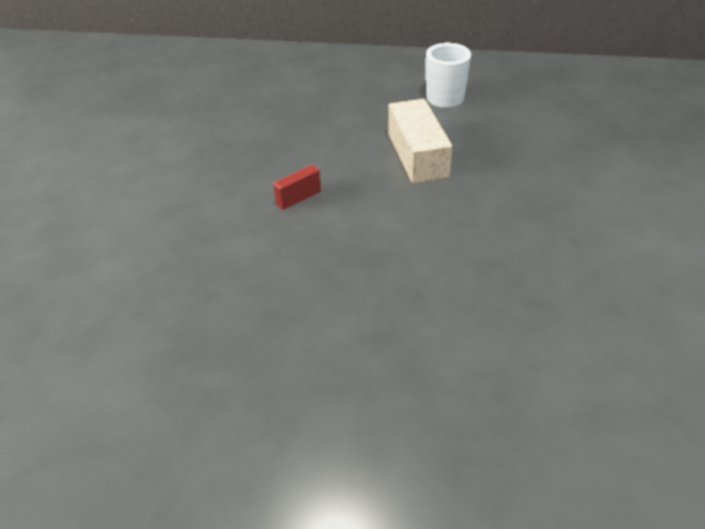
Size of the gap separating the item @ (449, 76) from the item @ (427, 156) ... 6 centimetres
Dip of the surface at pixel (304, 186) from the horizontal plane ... 89°
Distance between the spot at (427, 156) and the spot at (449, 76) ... 16 centimetres
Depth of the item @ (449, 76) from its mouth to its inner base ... 6 centimetres
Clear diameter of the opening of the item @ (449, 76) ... 4 centimetres
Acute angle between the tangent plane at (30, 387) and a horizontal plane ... 0°
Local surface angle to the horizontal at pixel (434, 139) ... 1°
